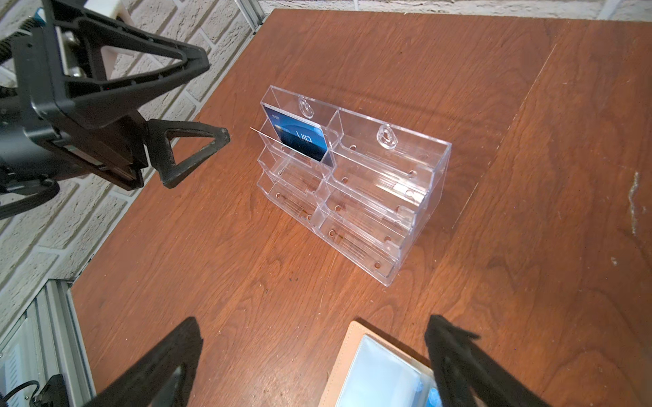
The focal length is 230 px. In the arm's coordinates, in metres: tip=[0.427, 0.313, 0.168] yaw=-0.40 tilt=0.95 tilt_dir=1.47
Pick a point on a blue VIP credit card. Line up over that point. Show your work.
Blue VIP credit card: at (300, 133)
Going straight down, the gripper lands at: (375, 320)
Error right in the image ≈ -0.050 m
Error up in the image ≈ 0.169 m
Image right, in the arm's axes = (cos(yaw), sin(yaw)) = (cos(-0.40), sin(-0.40)) = (0.921, -0.389)
Image up, in the arm's axes = (-sin(yaw), cos(yaw)) = (0.389, 0.921)
Move = error right * image right + error up * image up = -0.050 * (0.921, -0.389) + 0.169 * (0.389, 0.921) = (0.020, 0.175) m
New position = tip + move = (0.427, 0.313) + (0.020, 0.175) = (0.447, 0.488) m
Length of the move = sqrt(0.020^2 + 0.175^2) = 0.176 m
Lined up before moving (within 0.02 m)? 0.176 >= 0.02, so no
